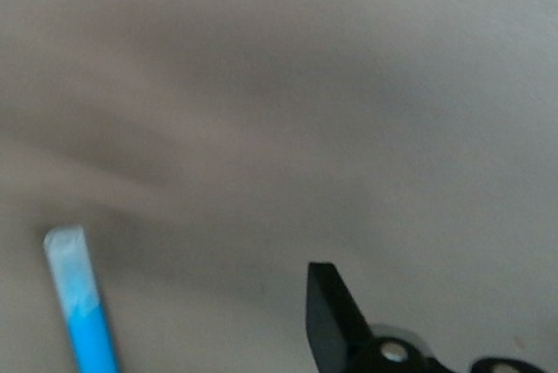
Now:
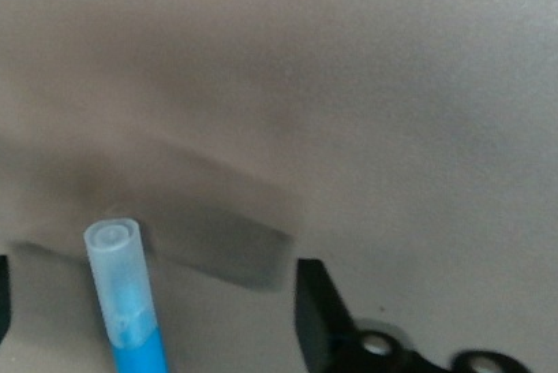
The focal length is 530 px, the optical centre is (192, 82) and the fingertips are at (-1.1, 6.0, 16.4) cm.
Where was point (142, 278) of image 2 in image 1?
[87, 270]
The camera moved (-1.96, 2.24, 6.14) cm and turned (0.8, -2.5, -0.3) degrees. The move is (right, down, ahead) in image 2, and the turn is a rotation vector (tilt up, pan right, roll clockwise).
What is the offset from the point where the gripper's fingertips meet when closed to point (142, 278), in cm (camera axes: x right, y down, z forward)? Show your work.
In image 1: (87, 270)
Lens distortion: small
Corrected for the turn = (87, 270) rotated by (-0.8, 2.5, 0.3) degrees = (109, 276)
Parallax in x = 109 - 142 = -33 px
Pixels from centre = 109 - 192 = -83 px
Depth = (focal length * move right - pixels from centre * move ahead) / parallax = (530 * (-1.96) - (-83) * 6.14) / (-33) = (-1038.8 - (-509.62)) / (-33) = -529.18 / (-33) = 16.0 cm
Right of the camera = (x - centre x) * depth / focal length = (142 - 192) * 16.0 / 530 = -1.5 cm
Down from the camera = (y - centre y) * depth / focal length = (278 - 82) * 16.0 / 530 = 5.9 cm
From the fingertips = (right, down, depth) - fingertips = (-1.5, 5.9, 16.0) - (-1.1, 6.0, 16.4) = (-0.4, -0.1, -0.4) cm
Between the fingers? yes
